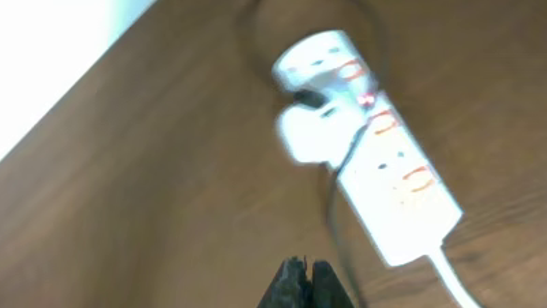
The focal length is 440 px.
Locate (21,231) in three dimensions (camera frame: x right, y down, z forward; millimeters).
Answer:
(-332, 100, 624)

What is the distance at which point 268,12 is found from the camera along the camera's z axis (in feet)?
1.487

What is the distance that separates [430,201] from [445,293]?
0.076 m

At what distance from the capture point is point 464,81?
13.65 inches

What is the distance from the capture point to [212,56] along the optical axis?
1.593ft

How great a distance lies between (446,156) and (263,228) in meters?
0.183

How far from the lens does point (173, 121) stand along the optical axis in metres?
0.504

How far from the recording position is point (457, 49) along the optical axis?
0.351 meters

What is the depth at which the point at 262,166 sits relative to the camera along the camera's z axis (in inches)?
17.28

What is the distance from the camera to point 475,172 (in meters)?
0.337

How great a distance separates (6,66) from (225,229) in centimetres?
31.8

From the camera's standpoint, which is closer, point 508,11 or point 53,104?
point 508,11

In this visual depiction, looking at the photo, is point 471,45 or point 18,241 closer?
point 471,45

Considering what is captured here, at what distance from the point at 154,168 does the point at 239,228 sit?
0.432 feet

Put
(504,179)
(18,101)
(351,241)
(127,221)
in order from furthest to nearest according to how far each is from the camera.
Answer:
1. (18,101)
2. (127,221)
3. (351,241)
4. (504,179)

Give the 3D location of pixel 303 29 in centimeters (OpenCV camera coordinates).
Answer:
(3.0, -12.4, 42.9)

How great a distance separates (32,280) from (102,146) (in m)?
0.199

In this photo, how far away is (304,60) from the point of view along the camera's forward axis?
395 millimetres

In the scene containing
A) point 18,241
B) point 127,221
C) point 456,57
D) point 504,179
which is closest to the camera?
point 504,179

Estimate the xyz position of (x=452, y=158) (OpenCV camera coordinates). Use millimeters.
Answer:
(144, 4, 347)

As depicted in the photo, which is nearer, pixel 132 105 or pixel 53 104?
pixel 132 105

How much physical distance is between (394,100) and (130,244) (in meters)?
0.335

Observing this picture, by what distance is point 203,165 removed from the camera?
0.477 metres
